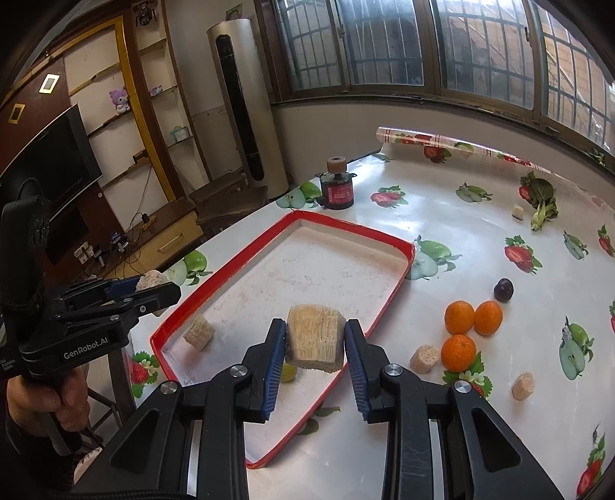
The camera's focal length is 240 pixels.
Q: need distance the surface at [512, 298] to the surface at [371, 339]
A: Roughly 195 millimetres.
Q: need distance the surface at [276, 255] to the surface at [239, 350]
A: Roughly 154 millimetres.
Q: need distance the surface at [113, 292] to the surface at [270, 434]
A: Roughly 188 millimetres.
